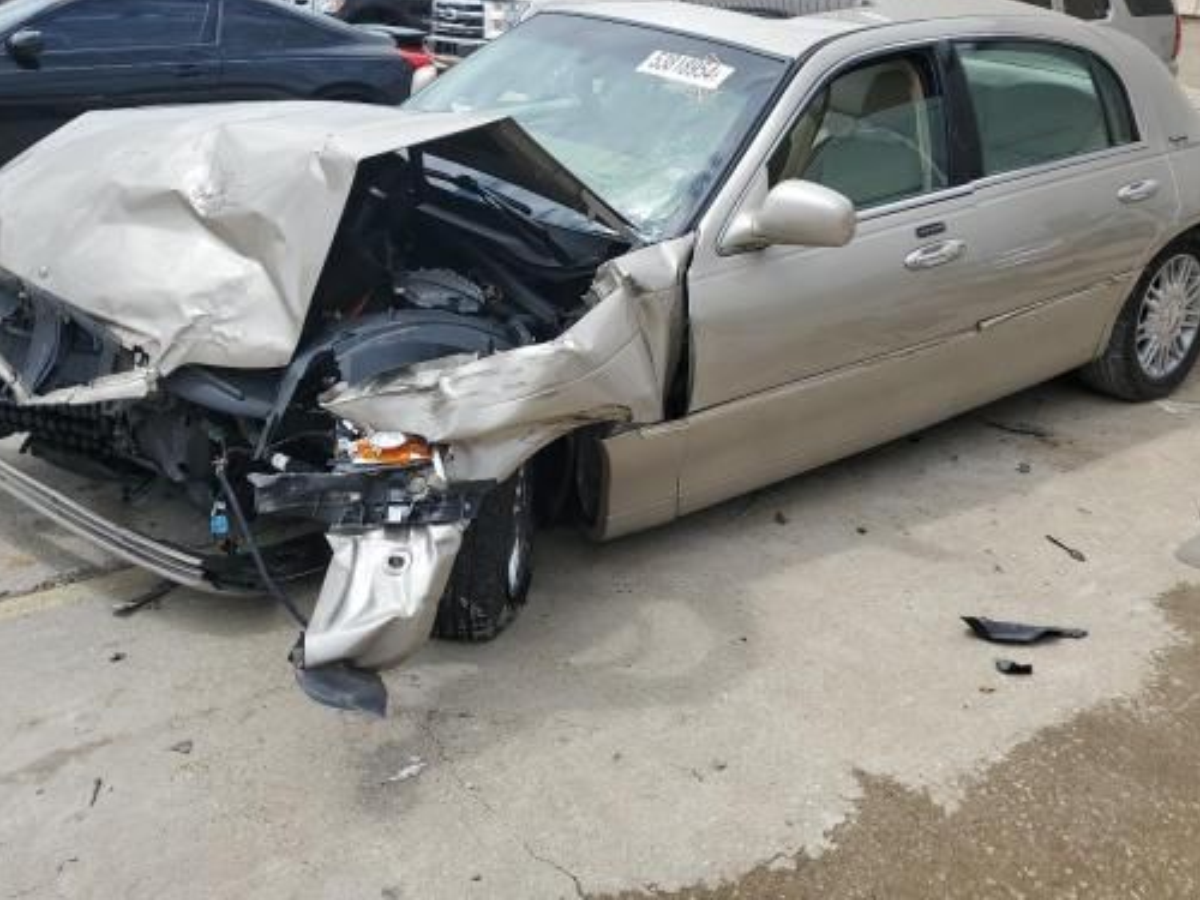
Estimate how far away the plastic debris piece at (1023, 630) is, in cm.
358.4
